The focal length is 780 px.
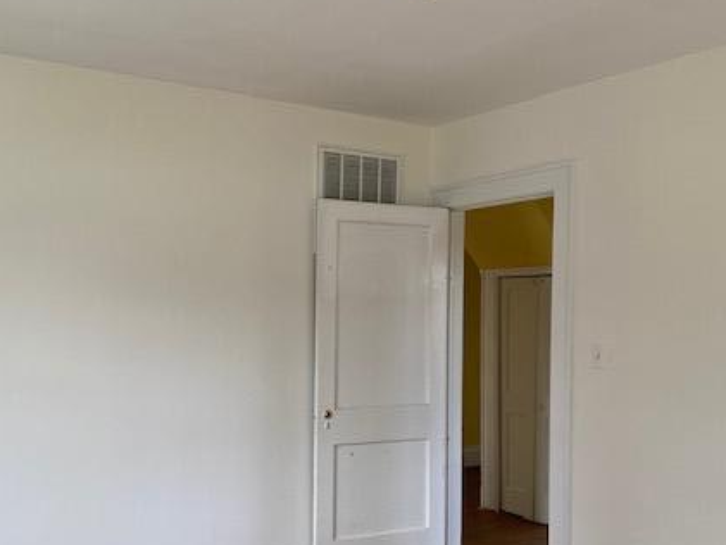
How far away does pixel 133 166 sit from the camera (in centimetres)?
377

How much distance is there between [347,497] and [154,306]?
1512 mm

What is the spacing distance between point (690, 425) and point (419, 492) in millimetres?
1674

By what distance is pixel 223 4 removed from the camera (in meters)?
2.91

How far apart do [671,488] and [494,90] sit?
6.79 feet

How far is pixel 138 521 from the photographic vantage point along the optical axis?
3.70m

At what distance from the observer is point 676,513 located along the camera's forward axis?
3414 mm

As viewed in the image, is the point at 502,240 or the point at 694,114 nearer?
the point at 694,114

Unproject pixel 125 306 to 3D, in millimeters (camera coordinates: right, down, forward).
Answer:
(-1144, 162, 3712)

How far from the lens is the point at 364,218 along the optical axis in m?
4.37

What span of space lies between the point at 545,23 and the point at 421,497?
8.85 ft

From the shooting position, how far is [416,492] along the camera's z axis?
451 centimetres

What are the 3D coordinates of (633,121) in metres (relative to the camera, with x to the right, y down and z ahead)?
(1.24, -0.69, 3.70)

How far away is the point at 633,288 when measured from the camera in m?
3.65

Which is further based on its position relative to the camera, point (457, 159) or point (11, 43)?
point (457, 159)

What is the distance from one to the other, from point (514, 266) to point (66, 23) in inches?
153

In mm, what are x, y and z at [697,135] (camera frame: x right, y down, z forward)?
(1425, -582, 3447)

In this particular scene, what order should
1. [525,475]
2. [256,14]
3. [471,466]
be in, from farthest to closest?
1. [471,466]
2. [525,475]
3. [256,14]

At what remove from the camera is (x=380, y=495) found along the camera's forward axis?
439 centimetres

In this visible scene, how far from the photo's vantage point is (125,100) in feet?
12.4

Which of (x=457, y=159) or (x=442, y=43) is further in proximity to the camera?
(x=457, y=159)

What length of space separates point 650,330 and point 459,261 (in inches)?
57.3

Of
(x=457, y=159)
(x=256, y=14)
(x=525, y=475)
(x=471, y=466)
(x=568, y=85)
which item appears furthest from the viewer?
(x=471, y=466)
